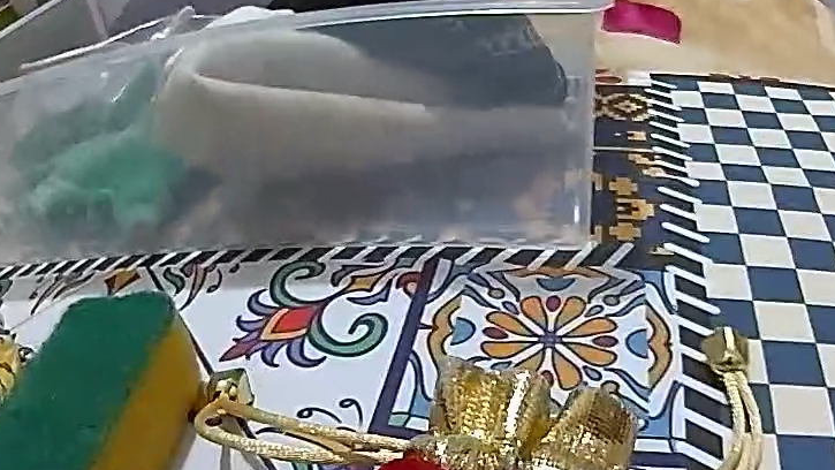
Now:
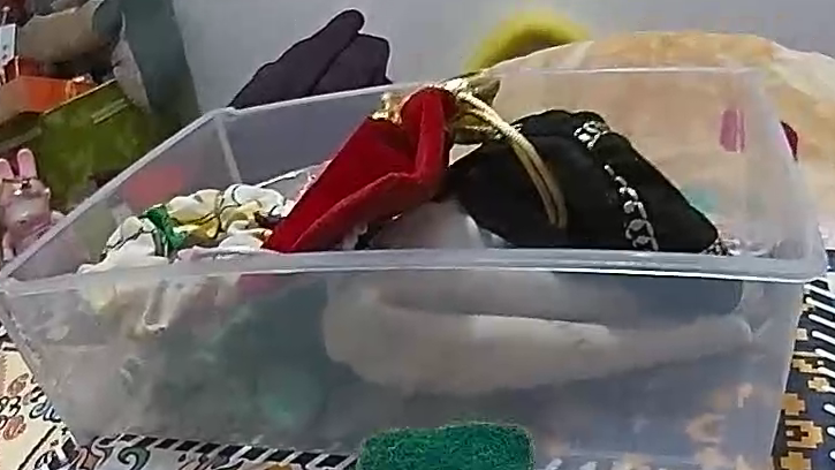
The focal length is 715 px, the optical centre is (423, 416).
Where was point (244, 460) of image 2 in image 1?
[96, 271]
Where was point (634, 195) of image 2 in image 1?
out of view
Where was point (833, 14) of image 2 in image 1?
out of view
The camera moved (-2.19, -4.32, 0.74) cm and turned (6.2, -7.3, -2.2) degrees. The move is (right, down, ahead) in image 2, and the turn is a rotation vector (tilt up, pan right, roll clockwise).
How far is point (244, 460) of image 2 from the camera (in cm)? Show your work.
Same point in image 1: (96, 271)
Lens distortion: too large to triangulate
Estimated depth ~ 23.6 cm
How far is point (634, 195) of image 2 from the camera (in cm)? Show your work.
Same point in image 1: out of view, so can't triangulate
Estimated depth ~ 17.1 cm
